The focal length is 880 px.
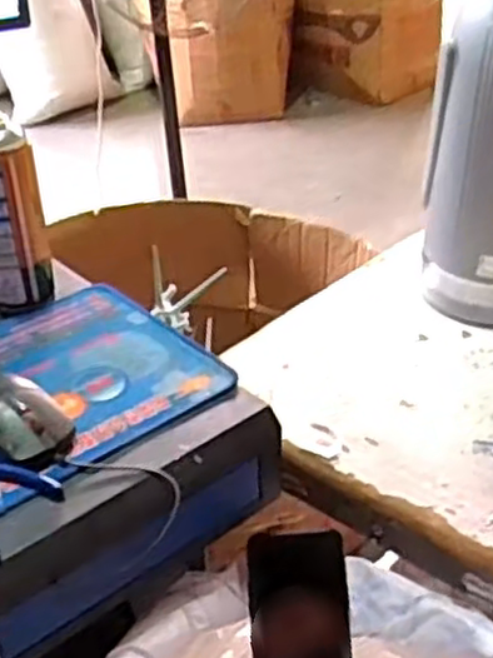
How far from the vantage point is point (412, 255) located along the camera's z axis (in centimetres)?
106.9

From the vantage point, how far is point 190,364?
76.2cm

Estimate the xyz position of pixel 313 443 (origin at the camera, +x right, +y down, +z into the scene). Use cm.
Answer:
(6.0, 10.3, 78.3)

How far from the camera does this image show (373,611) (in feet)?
2.400

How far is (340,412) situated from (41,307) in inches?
11.74

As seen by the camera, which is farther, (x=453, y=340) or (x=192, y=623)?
(x=453, y=340)

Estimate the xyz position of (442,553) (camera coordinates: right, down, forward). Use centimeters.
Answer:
(15.8, 18.1, 69.5)

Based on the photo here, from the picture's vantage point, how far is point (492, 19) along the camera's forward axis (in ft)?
2.687

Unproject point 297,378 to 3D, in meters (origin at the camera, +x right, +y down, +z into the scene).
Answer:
(0.051, 0.050, 0.876)

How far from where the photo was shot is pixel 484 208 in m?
0.885

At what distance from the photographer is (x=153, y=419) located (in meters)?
0.706

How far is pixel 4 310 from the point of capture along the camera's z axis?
845mm

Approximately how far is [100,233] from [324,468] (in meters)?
0.871

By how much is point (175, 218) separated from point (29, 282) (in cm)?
76.7

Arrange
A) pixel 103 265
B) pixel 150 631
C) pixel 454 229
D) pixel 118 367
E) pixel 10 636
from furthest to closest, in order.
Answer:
1. pixel 103 265
2. pixel 454 229
3. pixel 118 367
4. pixel 150 631
5. pixel 10 636

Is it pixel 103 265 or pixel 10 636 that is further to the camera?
pixel 103 265

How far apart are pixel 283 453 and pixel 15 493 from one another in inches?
9.56

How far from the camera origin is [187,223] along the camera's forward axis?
158.8 centimetres

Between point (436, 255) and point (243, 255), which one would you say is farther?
point (243, 255)

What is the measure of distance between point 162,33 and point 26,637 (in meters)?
1.617

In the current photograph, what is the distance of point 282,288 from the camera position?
1.650 meters

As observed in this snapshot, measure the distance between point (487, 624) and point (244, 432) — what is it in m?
0.243

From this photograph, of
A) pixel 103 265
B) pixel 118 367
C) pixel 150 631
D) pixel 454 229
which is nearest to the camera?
pixel 150 631
